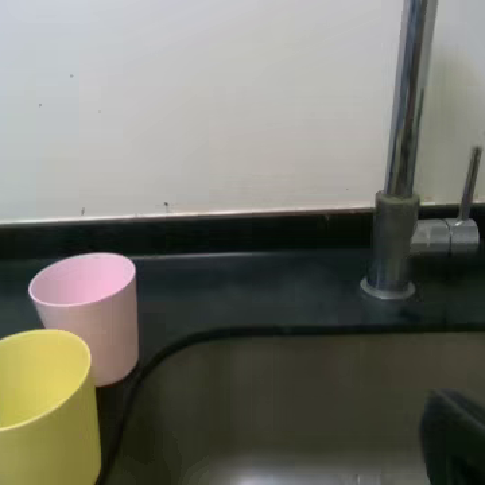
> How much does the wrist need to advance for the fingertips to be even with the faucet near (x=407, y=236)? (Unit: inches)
11.3 inches
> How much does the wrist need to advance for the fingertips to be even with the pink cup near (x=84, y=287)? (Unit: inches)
8.7 inches
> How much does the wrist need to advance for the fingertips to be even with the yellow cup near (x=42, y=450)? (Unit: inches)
2.6 inches
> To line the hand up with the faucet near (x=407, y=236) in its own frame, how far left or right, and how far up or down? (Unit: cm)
17.6 centimeters right and 10.4 centimeters down
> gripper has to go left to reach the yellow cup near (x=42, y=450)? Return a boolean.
True
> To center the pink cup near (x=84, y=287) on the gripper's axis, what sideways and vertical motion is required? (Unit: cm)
10.2 centimeters left and 11.8 centimeters down
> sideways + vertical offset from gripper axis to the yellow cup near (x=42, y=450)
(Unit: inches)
3.1 inches left and 4.2 inches down
